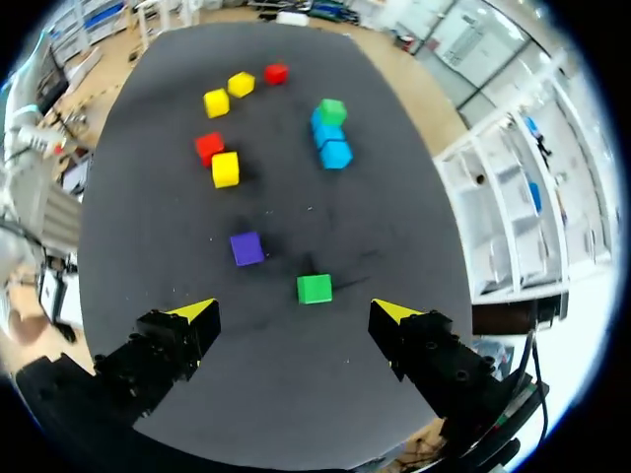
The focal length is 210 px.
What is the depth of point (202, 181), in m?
0.245
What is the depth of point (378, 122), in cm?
36.5
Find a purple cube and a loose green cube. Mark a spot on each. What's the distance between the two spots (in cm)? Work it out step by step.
Purple cube: pixel (245, 249), depth: about 20.8 cm
Loose green cube: pixel (314, 288), depth: about 21.7 cm
Gap in the image plane: about 8.3 cm
Depth gap = 21.7 - 20.8 = 0.9 cm
Distance = sqrt(gap in the image plane^2 + depth gap^2) = sqrt(8.3^2 + 0.9^2) = 8.3 cm
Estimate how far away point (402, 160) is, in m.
0.351
